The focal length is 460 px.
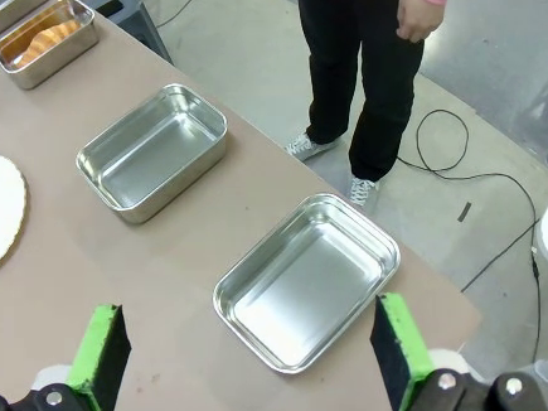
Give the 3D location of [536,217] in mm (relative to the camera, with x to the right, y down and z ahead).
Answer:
(966, 52, 1488)

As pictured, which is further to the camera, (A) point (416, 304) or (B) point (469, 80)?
(B) point (469, 80)

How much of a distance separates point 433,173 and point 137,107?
4.177 ft

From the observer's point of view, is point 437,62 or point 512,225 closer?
point 512,225

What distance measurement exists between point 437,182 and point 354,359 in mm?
1246

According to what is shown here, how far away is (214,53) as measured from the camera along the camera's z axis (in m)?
1.994

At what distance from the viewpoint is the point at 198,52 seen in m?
2.006

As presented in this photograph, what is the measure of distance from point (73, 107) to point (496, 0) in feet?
7.375

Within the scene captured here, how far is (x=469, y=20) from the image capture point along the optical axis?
1982 mm

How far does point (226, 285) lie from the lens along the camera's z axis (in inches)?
18.75

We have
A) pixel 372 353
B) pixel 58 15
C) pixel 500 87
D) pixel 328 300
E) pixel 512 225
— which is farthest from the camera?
pixel 500 87

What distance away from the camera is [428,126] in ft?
5.567

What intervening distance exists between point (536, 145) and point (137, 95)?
1594 mm

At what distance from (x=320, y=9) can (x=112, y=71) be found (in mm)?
591

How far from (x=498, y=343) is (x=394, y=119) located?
781mm

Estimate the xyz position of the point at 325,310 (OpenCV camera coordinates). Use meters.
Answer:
(0.059, 0.118, 0.503)

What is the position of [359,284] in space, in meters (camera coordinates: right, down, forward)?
(0.100, 0.091, 0.517)

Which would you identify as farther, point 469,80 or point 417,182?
point 469,80

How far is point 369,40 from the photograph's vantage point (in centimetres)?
100.4

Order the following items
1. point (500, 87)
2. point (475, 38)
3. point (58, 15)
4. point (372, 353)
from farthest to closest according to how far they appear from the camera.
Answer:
point (475, 38) > point (500, 87) > point (58, 15) > point (372, 353)

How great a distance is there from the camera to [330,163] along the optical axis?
1.650m

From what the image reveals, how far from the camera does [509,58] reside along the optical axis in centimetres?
184.8

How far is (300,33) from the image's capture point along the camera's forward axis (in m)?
2.029
